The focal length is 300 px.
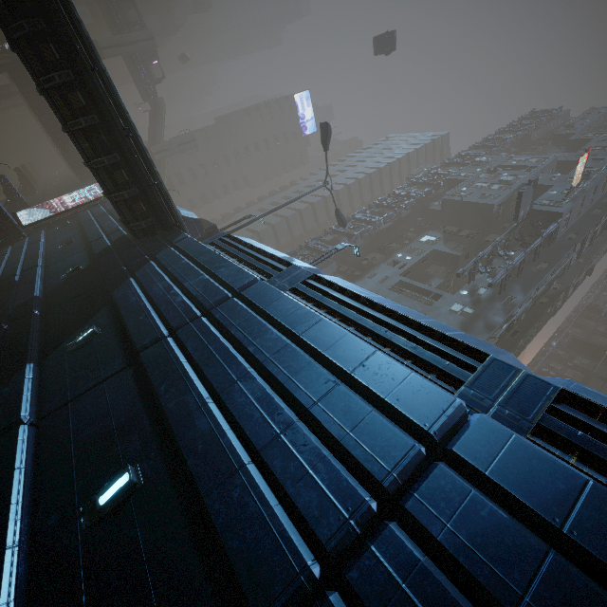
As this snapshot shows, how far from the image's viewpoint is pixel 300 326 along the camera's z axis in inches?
255

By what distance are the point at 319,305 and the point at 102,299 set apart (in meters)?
7.78

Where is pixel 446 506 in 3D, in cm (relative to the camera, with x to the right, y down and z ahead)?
(161, 229, 342)

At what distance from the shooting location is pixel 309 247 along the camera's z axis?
35500 millimetres

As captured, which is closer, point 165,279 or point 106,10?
point 165,279

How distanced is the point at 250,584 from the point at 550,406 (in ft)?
15.2

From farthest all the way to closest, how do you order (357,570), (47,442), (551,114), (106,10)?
(551,114), (106,10), (47,442), (357,570)

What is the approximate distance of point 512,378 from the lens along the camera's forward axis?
192 inches

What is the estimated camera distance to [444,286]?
31875 millimetres

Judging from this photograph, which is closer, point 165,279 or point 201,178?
point 165,279

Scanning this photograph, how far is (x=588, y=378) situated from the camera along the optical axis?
142 feet

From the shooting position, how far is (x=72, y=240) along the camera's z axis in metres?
17.5

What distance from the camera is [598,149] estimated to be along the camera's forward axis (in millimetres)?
39062

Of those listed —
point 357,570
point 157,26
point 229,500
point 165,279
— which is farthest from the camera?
point 157,26

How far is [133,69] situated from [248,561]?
66067 millimetres

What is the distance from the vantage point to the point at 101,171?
12.1m

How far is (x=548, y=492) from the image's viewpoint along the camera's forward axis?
10.8ft

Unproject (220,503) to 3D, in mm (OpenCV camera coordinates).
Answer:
(-1105, 2660, 4043)

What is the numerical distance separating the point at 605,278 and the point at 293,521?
77699 millimetres

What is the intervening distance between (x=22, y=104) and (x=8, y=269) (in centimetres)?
6635

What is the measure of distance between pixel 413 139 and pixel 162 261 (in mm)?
78197

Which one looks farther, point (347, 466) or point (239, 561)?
point (347, 466)

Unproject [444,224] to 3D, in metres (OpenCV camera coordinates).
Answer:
(17.27, -9.71, 37.22)
